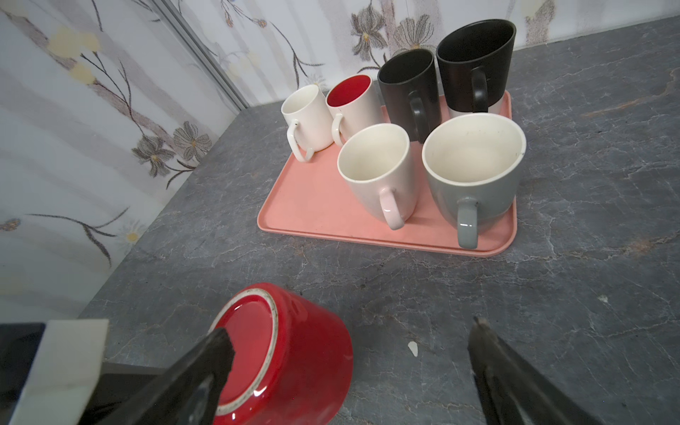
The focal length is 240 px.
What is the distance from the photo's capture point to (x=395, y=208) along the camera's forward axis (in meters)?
0.225

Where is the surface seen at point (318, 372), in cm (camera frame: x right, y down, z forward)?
(-2.1, 10.9, 16.6)

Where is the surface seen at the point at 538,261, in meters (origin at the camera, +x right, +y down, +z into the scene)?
(0.183, 0.052, 0.233)

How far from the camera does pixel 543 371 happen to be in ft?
0.626

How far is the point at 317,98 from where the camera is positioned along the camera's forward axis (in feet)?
1.375

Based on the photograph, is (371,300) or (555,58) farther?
(555,58)

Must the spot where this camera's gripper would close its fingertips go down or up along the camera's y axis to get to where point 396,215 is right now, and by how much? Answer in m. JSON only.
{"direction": "up", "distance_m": 0.041}

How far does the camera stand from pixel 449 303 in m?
0.243

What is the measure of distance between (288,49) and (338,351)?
2.210 feet

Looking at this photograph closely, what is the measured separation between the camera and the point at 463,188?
195 millimetres

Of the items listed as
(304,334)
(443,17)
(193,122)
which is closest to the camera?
(304,334)

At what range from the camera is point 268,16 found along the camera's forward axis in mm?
579

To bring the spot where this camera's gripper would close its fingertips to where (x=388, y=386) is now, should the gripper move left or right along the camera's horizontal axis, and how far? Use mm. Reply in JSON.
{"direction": "right", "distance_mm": 38}

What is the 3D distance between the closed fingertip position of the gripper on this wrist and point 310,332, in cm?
8.6

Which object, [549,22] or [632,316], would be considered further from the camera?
[549,22]

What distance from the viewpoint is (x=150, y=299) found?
44.1cm

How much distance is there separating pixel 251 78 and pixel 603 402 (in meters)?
0.901

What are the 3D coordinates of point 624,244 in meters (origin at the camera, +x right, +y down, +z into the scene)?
(0.246, 0.034, 0.214)

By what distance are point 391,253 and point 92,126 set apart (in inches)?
28.10

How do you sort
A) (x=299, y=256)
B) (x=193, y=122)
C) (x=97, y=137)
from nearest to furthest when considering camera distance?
(x=299, y=256)
(x=97, y=137)
(x=193, y=122)

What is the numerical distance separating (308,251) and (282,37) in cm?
53.8

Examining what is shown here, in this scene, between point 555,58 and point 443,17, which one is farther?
point 443,17

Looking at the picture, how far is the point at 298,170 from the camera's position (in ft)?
1.536

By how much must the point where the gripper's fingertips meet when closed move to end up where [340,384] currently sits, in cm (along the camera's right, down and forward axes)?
(-0.6, 8.4, 9.6)

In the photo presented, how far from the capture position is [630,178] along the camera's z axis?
0.789 feet

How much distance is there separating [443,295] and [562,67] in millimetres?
368

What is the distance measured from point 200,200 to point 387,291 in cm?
51.0
